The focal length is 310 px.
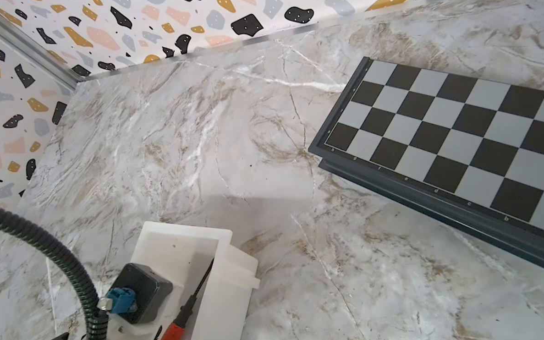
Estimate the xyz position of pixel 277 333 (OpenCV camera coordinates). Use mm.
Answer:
(6, 157, 301)

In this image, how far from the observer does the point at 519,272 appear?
0.230 m

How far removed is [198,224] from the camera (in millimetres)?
418

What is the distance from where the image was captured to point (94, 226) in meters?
0.525

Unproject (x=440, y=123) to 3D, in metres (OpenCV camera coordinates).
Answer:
(0.158, -0.039, 0.282)

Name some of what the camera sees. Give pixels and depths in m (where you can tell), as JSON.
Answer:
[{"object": "bin", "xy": [226, 312], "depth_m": 0.287}, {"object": "screwdriver", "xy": [170, 337]}]

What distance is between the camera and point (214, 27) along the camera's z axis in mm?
594

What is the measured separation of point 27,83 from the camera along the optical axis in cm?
77.1

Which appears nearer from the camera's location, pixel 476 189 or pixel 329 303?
pixel 476 189

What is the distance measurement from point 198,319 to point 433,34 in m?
0.396

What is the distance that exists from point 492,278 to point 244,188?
0.935 ft

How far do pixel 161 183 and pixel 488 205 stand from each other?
431 millimetres

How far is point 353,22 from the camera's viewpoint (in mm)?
453

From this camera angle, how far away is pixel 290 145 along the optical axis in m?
0.406

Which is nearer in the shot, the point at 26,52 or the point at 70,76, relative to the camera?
the point at 26,52

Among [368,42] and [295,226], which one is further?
[368,42]

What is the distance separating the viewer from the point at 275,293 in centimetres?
32.2

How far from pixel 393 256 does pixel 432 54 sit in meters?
0.232
